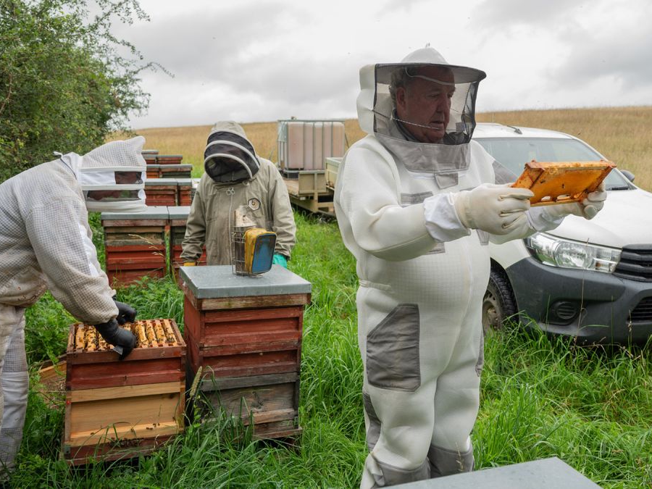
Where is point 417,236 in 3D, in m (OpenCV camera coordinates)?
(0.27, -0.02, 1.88)

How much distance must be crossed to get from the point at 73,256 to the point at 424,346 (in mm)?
1519

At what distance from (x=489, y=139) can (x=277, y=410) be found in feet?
11.0

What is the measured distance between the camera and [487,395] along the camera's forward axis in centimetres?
405

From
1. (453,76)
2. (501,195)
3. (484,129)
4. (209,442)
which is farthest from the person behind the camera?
(484,129)

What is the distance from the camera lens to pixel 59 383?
418 cm

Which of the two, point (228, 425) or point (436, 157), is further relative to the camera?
point (228, 425)

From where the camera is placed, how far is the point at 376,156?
2188 mm

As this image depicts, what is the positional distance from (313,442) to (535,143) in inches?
143

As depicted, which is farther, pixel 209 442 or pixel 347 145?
pixel 347 145

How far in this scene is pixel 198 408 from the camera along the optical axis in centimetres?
314

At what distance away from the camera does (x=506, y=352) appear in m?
4.46

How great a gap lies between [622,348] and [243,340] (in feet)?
8.73

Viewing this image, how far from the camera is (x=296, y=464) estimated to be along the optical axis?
10.7 feet

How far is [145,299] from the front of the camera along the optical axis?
522cm

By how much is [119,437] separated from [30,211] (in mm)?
1132

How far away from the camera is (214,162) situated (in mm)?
4145

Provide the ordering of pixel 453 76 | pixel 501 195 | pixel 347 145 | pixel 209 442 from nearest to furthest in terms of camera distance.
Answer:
pixel 501 195 → pixel 453 76 → pixel 209 442 → pixel 347 145

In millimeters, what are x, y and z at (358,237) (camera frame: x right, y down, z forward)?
(105, -21, 2048)

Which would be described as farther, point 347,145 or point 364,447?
point 347,145

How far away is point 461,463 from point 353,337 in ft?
6.84

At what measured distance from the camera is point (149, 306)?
510 centimetres

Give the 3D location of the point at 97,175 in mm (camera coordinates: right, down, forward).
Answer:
(-1032, -312, 2902)
